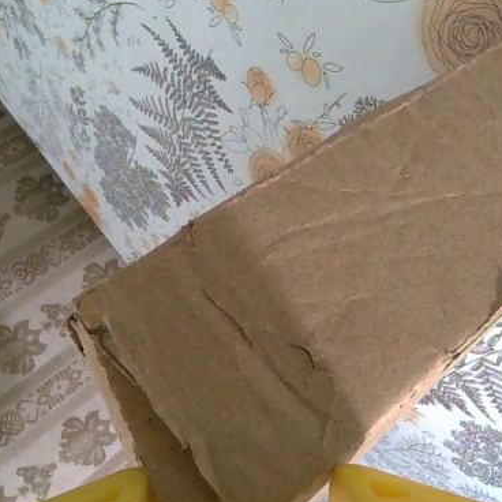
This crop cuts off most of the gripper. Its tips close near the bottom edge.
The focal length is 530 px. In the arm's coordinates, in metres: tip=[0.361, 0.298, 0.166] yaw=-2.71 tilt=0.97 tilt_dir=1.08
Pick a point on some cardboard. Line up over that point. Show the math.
Cardboard: pixel (261, 347)
Where the gripper would land: (246, 491)
Gap right in the image ≈ -0.014 m, after correcting for the viewing angle (in raw pixels, the point is right of the landing spot)
Gap up in the image ≈ 0.013 m
Image right, in the arm's axes = (cos(yaw), sin(yaw)) = (cos(-2.71), sin(-2.71)) = (-0.908, -0.418)
Image up, in the arm's axes = (-sin(yaw), cos(yaw)) = (0.418, -0.908)
Move = gap right · image right + gap up · image up = -0.014 · (-0.908, -0.418) + 0.013 · (0.418, -0.908) = (0.018, -0.006) m
Goal = tip + move = (0.361, 0.298) + (0.018, -0.006) = (0.379, 0.292) m
Length of the move = √(0.018² + (-0.006)²) = 0.019 m
Already lined up (within 0.02 m)? 0.019 < 0.02, so yes
